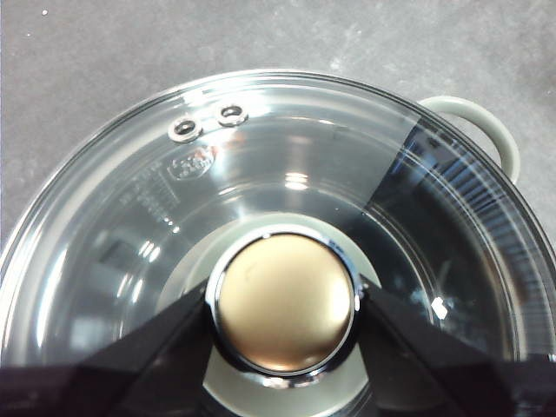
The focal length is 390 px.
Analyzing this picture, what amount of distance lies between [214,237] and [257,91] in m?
0.076

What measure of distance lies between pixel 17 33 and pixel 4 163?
0.451 feet

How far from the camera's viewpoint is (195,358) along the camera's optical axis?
4.58 inches

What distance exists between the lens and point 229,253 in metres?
0.121

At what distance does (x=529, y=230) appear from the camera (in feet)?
0.594

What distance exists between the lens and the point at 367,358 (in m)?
0.125

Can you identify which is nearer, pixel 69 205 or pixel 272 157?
pixel 69 205

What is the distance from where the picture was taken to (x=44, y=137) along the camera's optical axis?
1.140 ft

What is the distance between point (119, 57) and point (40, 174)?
0.126 meters

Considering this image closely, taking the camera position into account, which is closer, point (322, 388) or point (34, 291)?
point (322, 388)

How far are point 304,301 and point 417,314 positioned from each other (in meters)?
0.032

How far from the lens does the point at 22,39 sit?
1.242 feet

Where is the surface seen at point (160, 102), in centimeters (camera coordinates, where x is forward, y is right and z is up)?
(19.2, -6.0, 5.1)

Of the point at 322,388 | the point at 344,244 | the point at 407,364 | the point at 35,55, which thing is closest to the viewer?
the point at 407,364

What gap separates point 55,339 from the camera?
0.172 m

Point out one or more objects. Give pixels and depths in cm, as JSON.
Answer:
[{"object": "lid", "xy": [261, 156], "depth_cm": 20.2}]

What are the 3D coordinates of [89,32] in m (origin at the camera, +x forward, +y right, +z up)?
(0.376, -0.186, 0.168)

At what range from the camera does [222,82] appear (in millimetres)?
196
